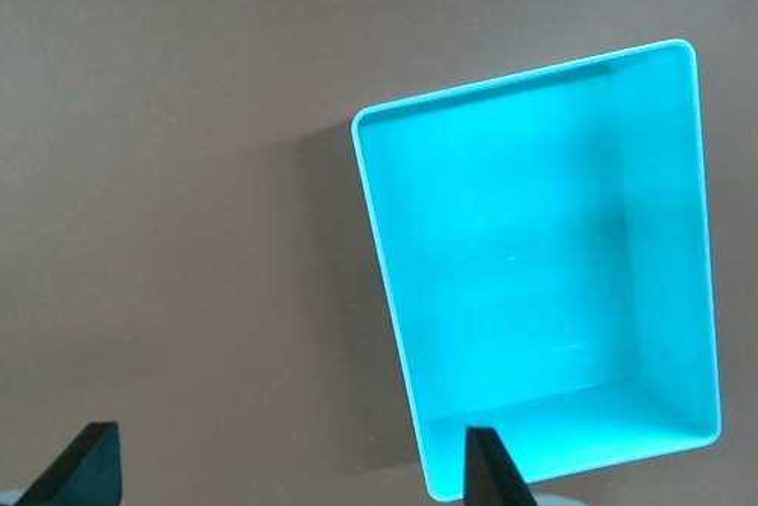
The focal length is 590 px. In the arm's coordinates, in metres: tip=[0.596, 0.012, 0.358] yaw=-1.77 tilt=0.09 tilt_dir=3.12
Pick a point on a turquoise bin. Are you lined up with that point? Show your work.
Turquoise bin: at (536, 204)
Going straight down, the gripper lands at: (313, 212)
Error right in the picture ≈ 0.198 m
Error up in the picture ≈ 0.003 m
Picture right, in the arm's axes = (cos(yaw), sin(yaw)) = (cos(-1.77), sin(-1.77)) = (-0.198, -0.980)
Picture up, in the arm's axes = (-sin(yaw), cos(yaw)) = (0.980, -0.198)
Move = error right · picture right + error up · picture up = 0.198 · (-0.198, -0.980) + 0.003 · (0.980, -0.198) = (-0.036, -0.195) m
Goal = tip + move = (0.596, 0.012) + (-0.036, -0.195) = (0.560, -0.183) m
Length of the move = √((-0.036)² + (-0.195)²) = 0.198 m
Lined up (within 0.02 m)? 0.198 ≥ 0.02, so no
